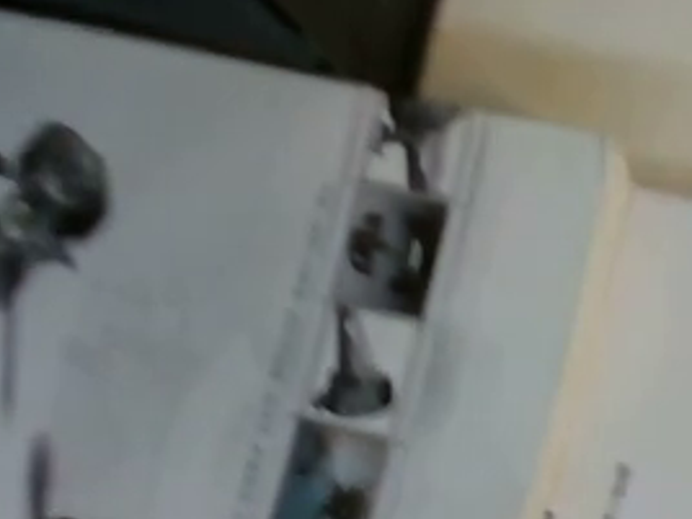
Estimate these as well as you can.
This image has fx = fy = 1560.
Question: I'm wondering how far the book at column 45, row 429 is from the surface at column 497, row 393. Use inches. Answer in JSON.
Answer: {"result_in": 4.1}

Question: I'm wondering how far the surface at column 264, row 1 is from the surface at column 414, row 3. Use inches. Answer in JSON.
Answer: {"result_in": 2.4}

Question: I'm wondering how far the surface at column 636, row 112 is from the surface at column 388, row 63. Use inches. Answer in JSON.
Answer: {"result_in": 2.3}

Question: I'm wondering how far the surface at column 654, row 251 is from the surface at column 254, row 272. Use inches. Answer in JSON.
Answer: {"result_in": 3.5}

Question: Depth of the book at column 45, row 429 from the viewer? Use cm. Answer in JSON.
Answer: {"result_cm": 36.2}

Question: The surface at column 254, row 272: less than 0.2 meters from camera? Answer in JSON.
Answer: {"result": false}

